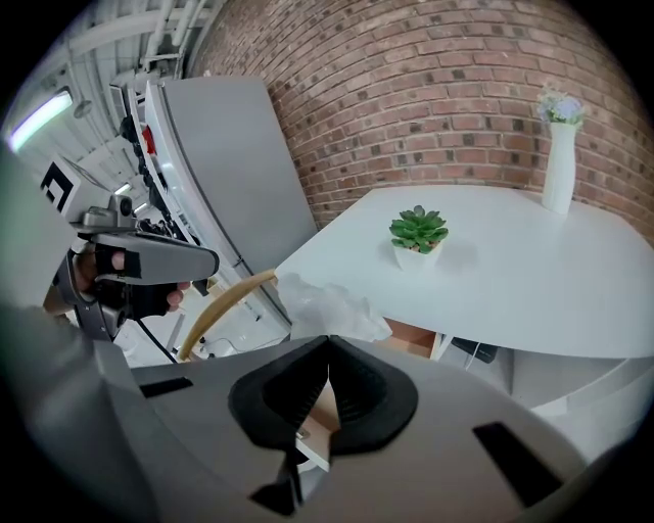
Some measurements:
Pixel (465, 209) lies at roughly 303 millimetres from the camera.
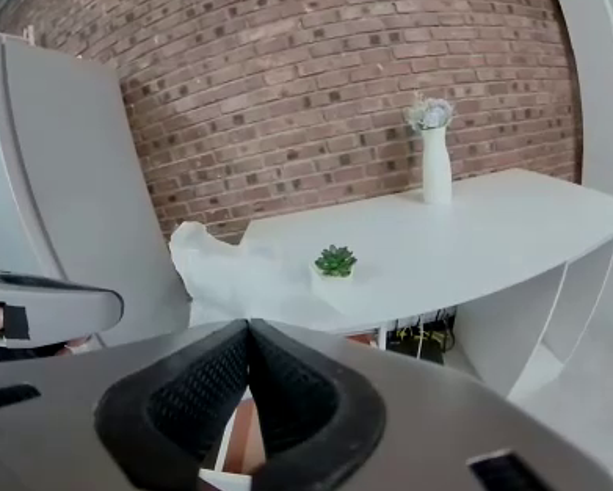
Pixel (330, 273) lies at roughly 435 millimetres from the camera.
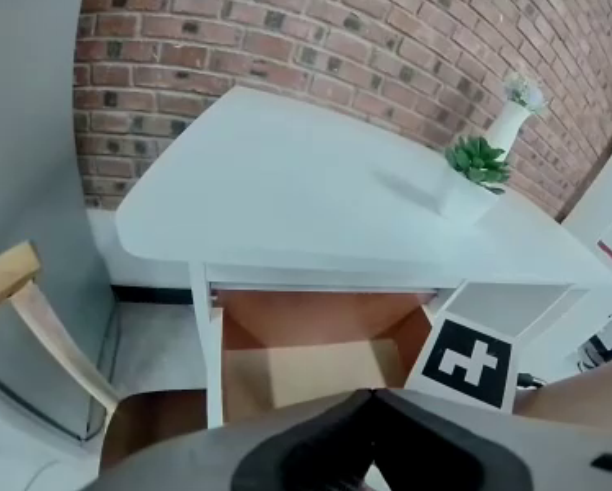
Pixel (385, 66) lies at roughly 572 millimetres from the camera.
